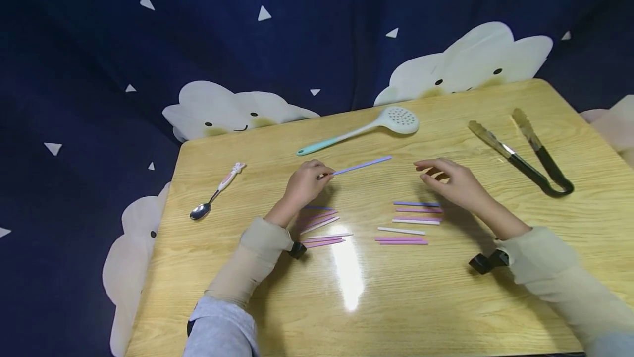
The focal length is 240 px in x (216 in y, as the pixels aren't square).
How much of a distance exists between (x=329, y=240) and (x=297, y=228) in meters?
0.07

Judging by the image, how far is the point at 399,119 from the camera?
56.3cm

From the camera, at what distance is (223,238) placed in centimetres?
52.3

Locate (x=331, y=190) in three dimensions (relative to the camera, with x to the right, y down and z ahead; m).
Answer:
(0.038, 0.032, 0.533)

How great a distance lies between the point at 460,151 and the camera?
529 mm

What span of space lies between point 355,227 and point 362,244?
0.123 feet

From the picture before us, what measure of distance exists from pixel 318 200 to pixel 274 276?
191 mm

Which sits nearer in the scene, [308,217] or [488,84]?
[308,217]

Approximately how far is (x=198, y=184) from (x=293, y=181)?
12.84 inches

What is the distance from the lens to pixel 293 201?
0.40 metres

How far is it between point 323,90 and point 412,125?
0.23m

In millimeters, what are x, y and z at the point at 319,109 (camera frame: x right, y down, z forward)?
(14, -203, 630)

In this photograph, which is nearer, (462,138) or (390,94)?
(462,138)

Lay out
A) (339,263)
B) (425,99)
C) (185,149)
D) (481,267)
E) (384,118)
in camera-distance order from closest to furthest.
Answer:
(481,267) → (339,263) → (384,118) → (425,99) → (185,149)

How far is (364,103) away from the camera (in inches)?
25.04

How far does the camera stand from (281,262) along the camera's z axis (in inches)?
18.51

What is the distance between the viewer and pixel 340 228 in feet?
1.59

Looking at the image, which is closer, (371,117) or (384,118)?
(384,118)

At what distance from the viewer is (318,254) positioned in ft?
1.53

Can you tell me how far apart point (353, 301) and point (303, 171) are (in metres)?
0.27

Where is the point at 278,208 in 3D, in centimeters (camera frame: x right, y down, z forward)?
(-6.2, 5.8, 40.8)

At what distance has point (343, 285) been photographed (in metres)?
0.43

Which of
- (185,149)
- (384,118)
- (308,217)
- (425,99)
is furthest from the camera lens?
(185,149)
